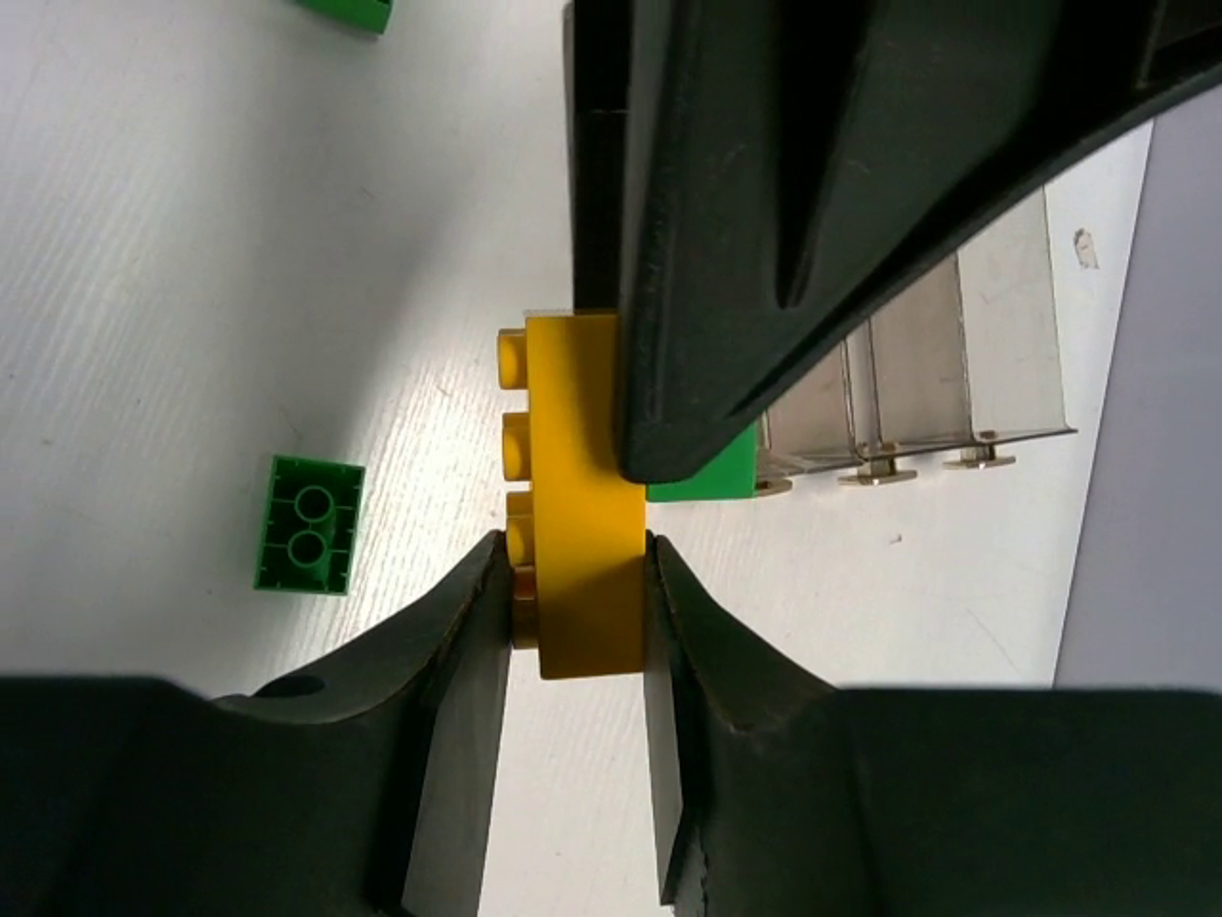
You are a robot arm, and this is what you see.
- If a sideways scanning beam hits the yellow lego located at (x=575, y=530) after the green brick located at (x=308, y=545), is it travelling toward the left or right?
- Right.
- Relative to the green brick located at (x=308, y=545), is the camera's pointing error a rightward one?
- Yes.
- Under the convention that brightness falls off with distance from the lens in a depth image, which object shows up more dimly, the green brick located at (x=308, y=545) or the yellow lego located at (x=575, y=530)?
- The green brick.
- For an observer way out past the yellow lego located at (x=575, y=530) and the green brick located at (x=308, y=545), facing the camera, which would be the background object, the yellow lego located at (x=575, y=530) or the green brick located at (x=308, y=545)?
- The yellow lego.
